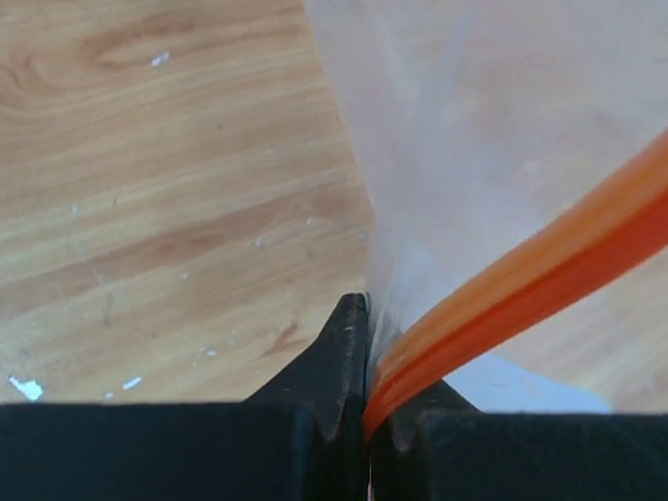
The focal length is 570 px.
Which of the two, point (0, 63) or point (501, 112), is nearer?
point (0, 63)

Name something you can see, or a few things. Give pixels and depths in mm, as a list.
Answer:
- red-orange zipper (578, 246): 68 mm

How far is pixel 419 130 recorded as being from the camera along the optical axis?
308mm

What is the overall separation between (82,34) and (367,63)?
0.139 m

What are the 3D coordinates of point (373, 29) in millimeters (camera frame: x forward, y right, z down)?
(305, 21, -119)

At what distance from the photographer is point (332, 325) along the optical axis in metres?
0.124

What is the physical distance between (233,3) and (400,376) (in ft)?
0.815

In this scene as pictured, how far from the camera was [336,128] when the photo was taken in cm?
30.3

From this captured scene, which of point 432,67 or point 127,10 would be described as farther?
point 432,67

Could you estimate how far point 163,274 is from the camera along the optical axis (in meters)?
0.273

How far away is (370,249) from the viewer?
308 millimetres

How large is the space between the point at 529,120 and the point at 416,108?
0.066 meters

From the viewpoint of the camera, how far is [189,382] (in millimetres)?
278

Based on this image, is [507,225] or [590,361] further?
[590,361]

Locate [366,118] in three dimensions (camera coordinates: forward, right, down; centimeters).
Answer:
(30.4, 1.7, -7.1)

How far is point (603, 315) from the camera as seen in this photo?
0.373m

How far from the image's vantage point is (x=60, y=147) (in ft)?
0.842

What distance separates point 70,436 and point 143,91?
0.260m
